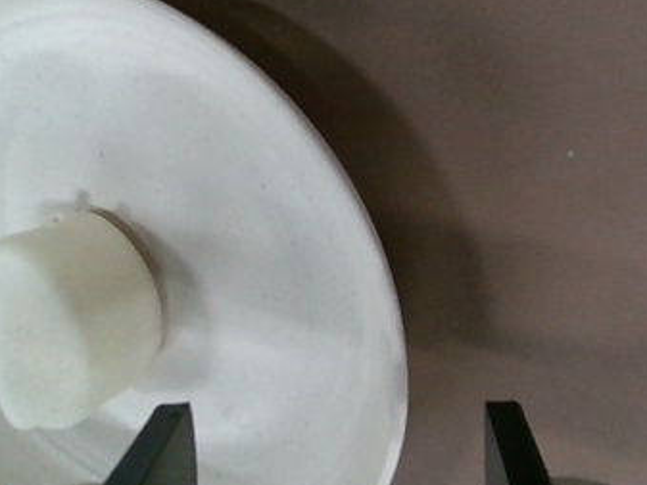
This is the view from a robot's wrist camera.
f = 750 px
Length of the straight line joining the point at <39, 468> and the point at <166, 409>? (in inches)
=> It's about 6.0 inches.
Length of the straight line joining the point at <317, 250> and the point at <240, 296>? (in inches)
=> It's about 1.4 inches.
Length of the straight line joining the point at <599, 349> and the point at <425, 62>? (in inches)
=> It's about 3.4 inches.
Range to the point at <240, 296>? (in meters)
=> Its depth is about 0.229 meters.
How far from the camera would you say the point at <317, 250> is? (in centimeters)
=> 20.6 centimeters or so.
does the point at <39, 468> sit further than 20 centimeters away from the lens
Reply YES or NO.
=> YES
